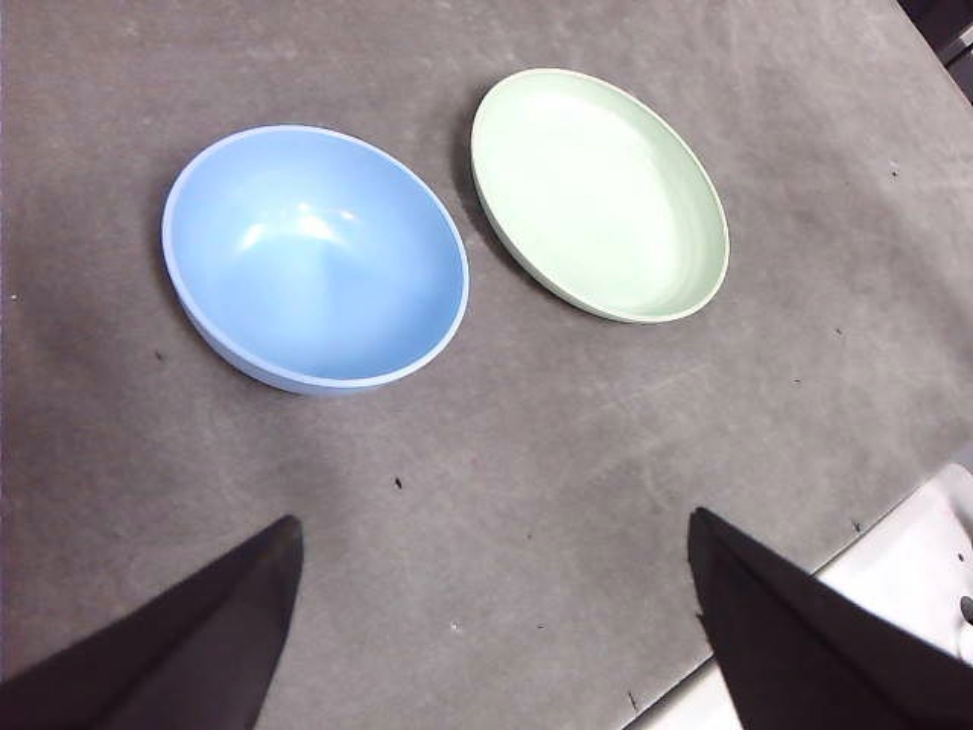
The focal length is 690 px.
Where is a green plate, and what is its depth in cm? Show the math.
Location: (596, 196)
Edges: (491, 91), (704, 304)
Span in pixels = sqrt((704 - 491)^2 + (304 - 91)^2) = 301 px
True span: about 20.0 cm
Distance from the camera = focal length * true span / span in pixels = 690 * 20.0 / 301 = 45.8 cm
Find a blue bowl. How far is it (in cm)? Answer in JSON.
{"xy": [315, 259], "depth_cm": 36.0}
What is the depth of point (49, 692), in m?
0.072
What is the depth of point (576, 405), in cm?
40.9
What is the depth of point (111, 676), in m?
0.075
